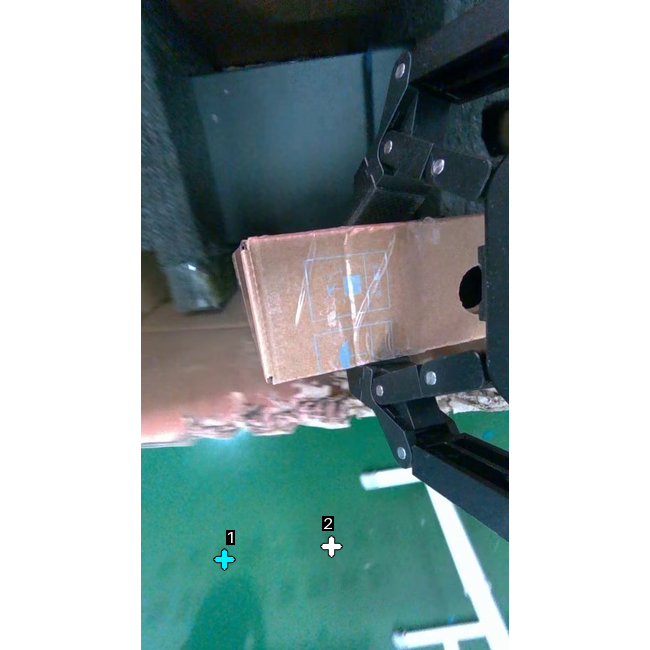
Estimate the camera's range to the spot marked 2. 17.8 in
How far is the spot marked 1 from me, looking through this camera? 17.3 in
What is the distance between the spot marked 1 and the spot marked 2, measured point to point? 5.6 in
